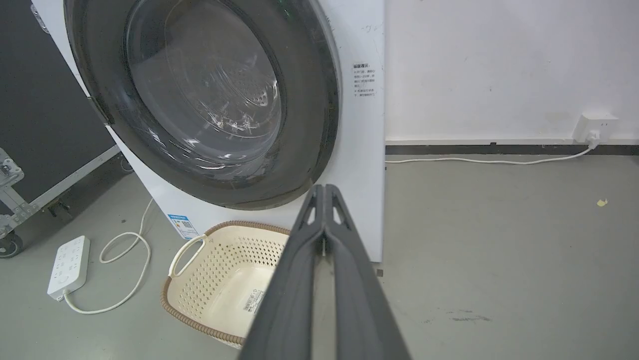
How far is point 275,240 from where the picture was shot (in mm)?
604

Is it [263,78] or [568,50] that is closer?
[263,78]

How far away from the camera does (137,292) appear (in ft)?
2.21

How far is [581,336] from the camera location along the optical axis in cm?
44.0

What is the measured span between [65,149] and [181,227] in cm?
70.2

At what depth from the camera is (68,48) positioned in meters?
0.44

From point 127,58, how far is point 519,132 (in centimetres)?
114.0

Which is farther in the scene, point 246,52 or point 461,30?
point 461,30

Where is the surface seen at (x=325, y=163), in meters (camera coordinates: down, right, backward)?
(-0.023, 0.012, -0.391)

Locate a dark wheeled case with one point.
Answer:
[44,125]

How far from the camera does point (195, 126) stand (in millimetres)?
527

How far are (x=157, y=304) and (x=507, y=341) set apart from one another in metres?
0.82

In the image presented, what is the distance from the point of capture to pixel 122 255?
31.49 inches

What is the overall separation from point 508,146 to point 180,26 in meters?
1.04

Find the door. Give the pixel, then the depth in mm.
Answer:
[199, 99], 485 mm

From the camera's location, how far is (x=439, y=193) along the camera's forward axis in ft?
2.65

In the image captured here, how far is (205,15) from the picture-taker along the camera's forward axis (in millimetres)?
373

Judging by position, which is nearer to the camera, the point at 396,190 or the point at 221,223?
the point at 221,223

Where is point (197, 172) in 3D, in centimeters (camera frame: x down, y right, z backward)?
(-1.1, -25.3, -51.2)
